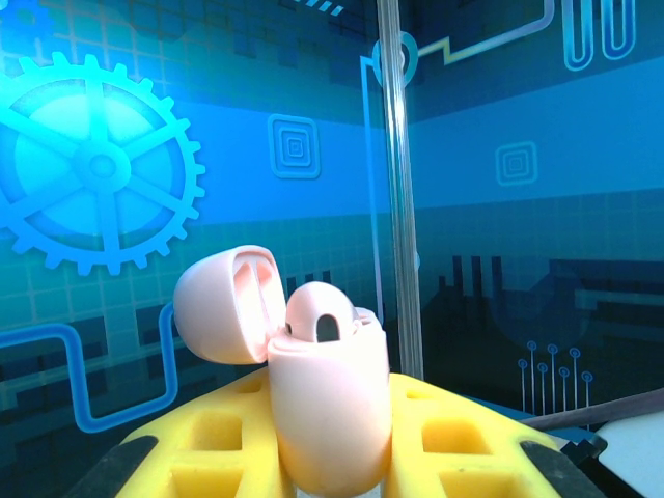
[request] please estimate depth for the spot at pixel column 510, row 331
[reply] 78.4 centimetres
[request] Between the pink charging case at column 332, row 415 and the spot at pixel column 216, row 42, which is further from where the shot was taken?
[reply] the spot at pixel column 216, row 42
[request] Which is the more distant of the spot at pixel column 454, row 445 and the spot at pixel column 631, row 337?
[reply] the spot at pixel column 631, row 337
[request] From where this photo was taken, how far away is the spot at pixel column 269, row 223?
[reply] 70.9 centimetres
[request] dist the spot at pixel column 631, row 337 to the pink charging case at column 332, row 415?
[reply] 76.4 centimetres
